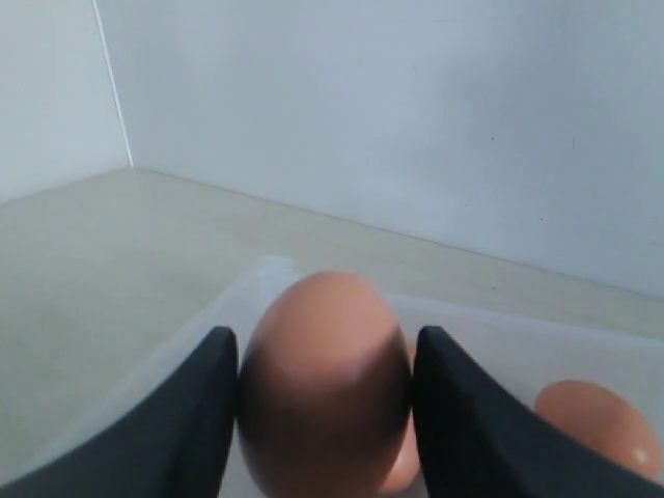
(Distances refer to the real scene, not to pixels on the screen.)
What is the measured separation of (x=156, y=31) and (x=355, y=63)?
1.012ft

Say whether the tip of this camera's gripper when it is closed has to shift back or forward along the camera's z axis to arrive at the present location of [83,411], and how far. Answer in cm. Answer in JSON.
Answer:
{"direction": "forward", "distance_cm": 19.8}

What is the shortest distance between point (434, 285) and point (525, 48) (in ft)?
0.64

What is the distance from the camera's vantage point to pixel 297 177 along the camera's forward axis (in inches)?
23.23

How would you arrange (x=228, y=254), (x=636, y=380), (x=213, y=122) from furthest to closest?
(x=213, y=122) > (x=228, y=254) > (x=636, y=380)

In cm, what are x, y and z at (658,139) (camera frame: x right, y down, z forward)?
(22.2, -5.9, 34.9)

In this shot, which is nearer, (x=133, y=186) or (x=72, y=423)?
(x=72, y=423)

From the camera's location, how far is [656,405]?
0.28m

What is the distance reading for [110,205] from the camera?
679 mm

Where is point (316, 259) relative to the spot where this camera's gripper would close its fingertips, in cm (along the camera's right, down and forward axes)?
(-1.2, 0.0, 36.5)

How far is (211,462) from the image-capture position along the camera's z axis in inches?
2.62

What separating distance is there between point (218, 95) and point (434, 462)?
60.1 centimetres

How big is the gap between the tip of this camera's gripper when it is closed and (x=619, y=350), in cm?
22.8

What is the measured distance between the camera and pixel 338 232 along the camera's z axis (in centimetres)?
54.0

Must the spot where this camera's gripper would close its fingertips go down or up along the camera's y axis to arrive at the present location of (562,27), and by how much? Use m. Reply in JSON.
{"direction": "up", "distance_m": 0.168}

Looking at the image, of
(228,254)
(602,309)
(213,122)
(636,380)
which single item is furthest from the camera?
(213,122)

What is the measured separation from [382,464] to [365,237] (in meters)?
0.46

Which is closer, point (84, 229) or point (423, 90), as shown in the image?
point (423, 90)

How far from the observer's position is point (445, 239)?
49.3cm

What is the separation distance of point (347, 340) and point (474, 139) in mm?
360

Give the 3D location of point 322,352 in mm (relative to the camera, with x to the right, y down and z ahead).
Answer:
(-2, 25, 101)

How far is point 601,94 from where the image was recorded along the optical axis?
0.36m

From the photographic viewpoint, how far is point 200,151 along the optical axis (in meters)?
0.69

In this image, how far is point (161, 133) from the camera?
0.73 meters

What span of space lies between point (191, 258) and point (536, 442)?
47.4cm

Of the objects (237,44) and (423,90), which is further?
(237,44)

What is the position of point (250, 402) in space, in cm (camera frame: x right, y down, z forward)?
(-1.6, 3.6, 10.4)
